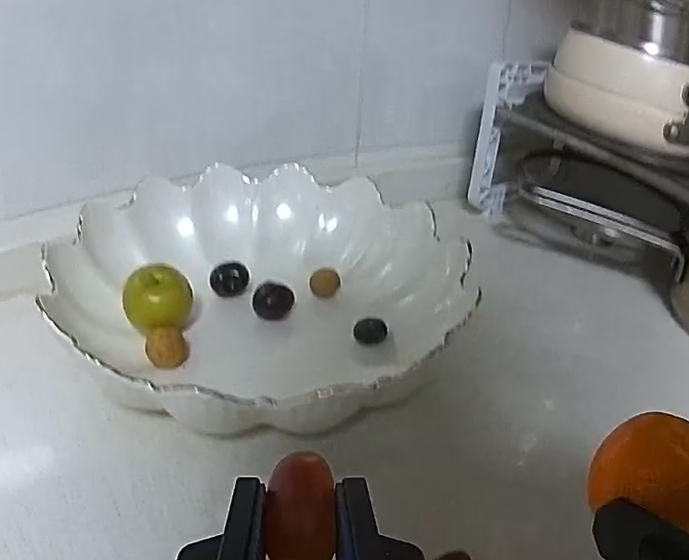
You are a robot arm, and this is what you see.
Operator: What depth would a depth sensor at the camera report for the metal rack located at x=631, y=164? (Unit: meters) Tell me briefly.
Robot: It's about 0.437 m away.
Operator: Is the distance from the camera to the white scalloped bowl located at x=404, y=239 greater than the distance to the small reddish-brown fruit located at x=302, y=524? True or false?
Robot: True.
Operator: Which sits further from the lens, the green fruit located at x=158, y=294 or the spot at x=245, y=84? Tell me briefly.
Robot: The spot at x=245, y=84 sits farther back.
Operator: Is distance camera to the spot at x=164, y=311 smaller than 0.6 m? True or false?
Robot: True.
